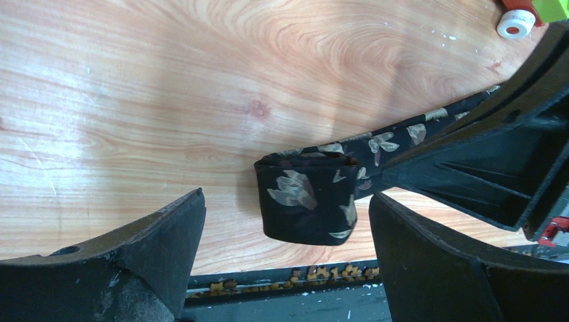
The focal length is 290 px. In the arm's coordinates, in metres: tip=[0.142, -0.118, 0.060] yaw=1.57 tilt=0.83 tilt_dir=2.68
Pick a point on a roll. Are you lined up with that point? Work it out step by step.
Roll: pixel (307, 198)
Where the gripper would land if lowered vertically: (263, 183)
Error right in the picture ≈ 0.022 m
Error up in the picture ≈ -0.008 m
Picture right, in the arm's axes = (cos(yaw), sin(yaw)) = (cos(1.57), sin(1.57)) = (0.001, 1.000)
Picture up, in the arm's axes = (-sin(yaw), cos(yaw)) = (-1.000, 0.001)
Move = error right · picture right + error up · picture up = 0.022 · (0.001, 1.000) + (-0.008) · (-1.000, 0.001) = (0.008, 0.022) m
Goal = tip + move = (0.142, -0.118) + (0.008, 0.022) = (0.150, -0.096) m
Length of the move = √(0.008² + 0.022²) = 0.023 m
Lined up (within 0.02 m)? 0.023 ≥ 0.02, so no
